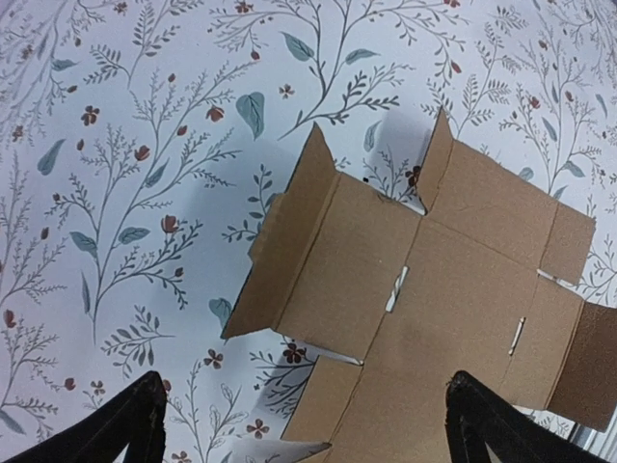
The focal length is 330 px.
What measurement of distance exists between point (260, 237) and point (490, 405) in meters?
0.10

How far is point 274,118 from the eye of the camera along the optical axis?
0.672 ft

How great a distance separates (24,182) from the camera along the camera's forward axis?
0.19m

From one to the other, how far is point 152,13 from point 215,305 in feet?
0.77

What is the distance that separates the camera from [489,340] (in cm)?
19.5

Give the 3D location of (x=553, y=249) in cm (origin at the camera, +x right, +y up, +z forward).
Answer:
(18.9, -1.7, 20.1)

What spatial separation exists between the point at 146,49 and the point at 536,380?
396 mm

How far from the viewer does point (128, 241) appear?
7.54 inches

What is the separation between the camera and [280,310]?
184 millimetres

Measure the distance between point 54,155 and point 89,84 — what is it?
61 mm

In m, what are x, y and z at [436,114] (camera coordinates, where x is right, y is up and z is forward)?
(0.093, 0.080, 0.212)

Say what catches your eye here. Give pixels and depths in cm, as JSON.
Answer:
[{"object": "box", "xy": [453, 280], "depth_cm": 19.8}]

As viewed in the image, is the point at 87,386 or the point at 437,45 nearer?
the point at 87,386

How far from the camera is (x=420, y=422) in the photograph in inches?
7.34

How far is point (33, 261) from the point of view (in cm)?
18.5

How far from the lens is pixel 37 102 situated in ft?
0.65
